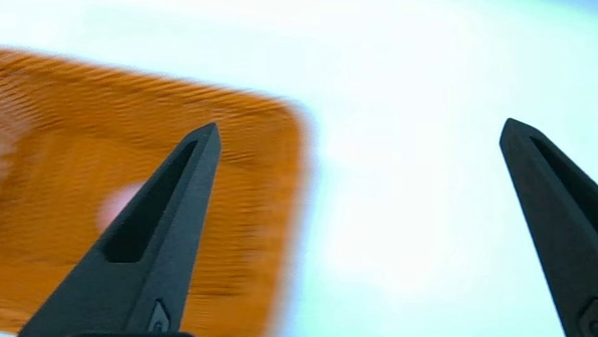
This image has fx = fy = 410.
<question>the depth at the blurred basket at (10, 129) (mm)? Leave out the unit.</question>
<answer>433</answer>
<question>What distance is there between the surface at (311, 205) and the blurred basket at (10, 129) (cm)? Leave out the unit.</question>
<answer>31.9</answer>
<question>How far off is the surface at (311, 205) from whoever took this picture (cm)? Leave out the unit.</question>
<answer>43.9</answer>
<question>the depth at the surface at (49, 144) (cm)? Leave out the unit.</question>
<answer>45.7</answer>
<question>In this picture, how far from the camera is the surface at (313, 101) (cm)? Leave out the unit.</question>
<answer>47.6</answer>
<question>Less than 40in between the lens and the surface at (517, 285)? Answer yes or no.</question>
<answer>Yes.</answer>
